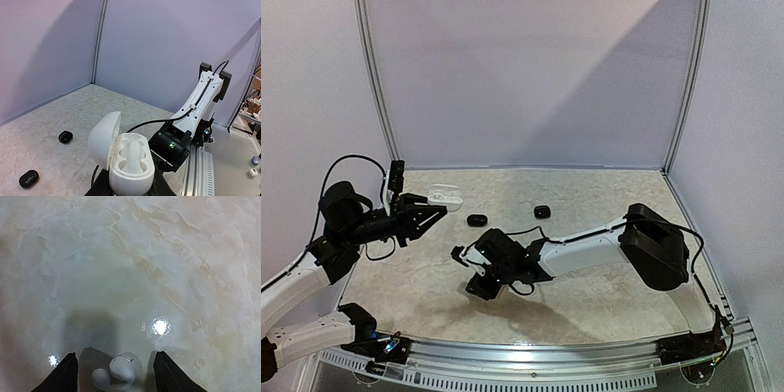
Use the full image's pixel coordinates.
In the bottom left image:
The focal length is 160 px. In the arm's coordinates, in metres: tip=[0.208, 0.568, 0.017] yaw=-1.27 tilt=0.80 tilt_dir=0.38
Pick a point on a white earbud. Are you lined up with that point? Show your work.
White earbud: pixel (121, 369)
Spot straight below the gripper: (116, 360)
Offset right in the picture ≈ 0.002 m
Offset up in the picture ≈ -0.006 m
Picture right, in the arm's axes = (cos(yaw), sin(yaw)) = (cos(-1.27), sin(-1.27)) = (0.296, -0.955)
Picture up, in the arm's axes = (-sin(yaw), cos(yaw)) = (0.955, 0.296)
Move = offset right · picture right + offset up · picture up = 0.002 · (0.296, -0.955) + (-0.006) · (0.955, 0.296) = (-0.005, -0.004) m
Target = tip + move = (0.208, 0.568) + (-0.005, -0.004) = (0.203, 0.564) m
Length of the move = √((-0.005)² + (-0.004)²) = 0.006 m
Lined up (within 0.02 m)? 0.006 < 0.02, so yes
